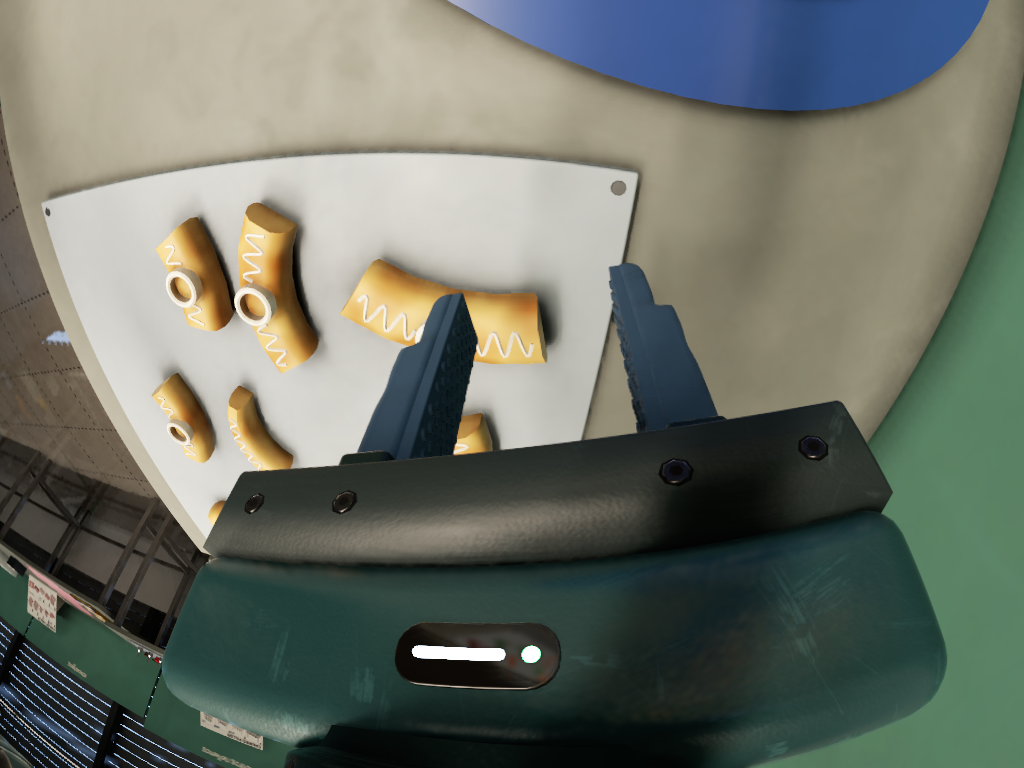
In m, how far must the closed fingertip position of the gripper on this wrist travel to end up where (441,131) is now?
0.093

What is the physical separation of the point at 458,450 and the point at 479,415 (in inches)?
0.92

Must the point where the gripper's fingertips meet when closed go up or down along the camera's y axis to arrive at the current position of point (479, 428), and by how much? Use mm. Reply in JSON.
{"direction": "down", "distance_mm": 51}

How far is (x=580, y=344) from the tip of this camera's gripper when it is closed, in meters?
0.083

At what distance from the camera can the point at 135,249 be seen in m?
0.201

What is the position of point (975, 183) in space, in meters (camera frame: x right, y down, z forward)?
(0.263, -0.114, 0.144)

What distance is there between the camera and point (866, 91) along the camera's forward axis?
0.128 meters

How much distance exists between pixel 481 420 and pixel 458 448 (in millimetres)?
21

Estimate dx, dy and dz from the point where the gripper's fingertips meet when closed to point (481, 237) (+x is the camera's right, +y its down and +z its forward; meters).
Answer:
(-0.023, -0.039, 0.046)

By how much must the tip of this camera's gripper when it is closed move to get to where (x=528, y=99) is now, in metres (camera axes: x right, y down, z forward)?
(-0.003, -0.090, 0.013)

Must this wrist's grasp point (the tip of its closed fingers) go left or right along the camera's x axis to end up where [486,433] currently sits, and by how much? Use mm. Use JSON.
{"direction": "left", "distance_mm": 24}

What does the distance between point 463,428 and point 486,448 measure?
0.76 inches

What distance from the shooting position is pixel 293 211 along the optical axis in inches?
7.49

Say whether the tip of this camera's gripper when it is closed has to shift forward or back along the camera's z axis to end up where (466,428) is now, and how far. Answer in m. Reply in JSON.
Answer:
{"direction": "forward", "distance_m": 0.103}

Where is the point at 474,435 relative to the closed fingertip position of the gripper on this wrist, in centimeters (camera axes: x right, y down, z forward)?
(-3.0, 5.5, 10.0)

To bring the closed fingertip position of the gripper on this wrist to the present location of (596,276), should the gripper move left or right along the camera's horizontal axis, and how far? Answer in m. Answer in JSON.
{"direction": "right", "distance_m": 0.030}

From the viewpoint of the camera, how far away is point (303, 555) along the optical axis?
0.200 ft

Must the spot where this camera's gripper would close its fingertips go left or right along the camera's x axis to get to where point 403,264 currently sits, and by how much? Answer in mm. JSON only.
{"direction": "left", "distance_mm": 61}

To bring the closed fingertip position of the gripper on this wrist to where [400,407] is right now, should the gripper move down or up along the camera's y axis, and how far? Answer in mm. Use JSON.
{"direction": "down", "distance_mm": 32}

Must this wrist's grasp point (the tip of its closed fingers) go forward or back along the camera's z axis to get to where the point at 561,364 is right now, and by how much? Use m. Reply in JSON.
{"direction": "forward", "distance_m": 0.088}
